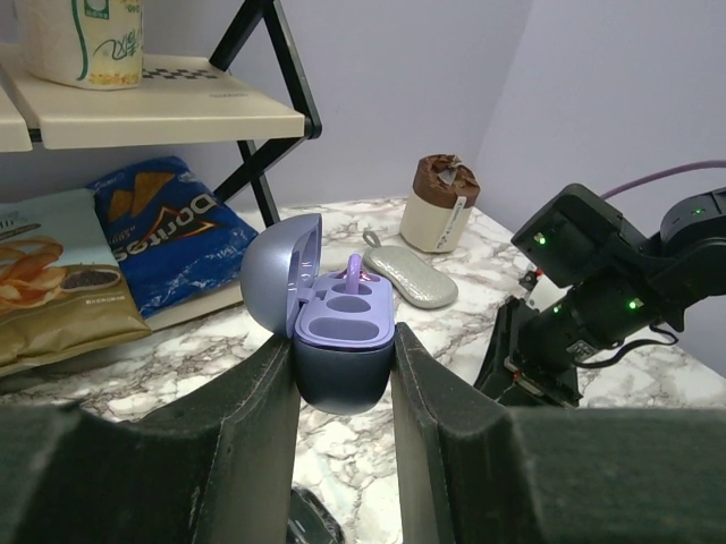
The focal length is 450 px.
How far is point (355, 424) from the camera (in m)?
0.44
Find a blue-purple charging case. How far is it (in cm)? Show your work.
Pixel: (342, 331)
Edge pixels: (274, 225), (380, 394)
Apparent size = √((380 − 274)² + (394 − 225)²) = 199 px
True size ≈ 5.4 cm
Depth = focal length × true size / apparent size = 450 × 5.4 / 199 = 12.2 cm
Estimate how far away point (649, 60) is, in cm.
68.4
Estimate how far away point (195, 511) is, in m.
0.06
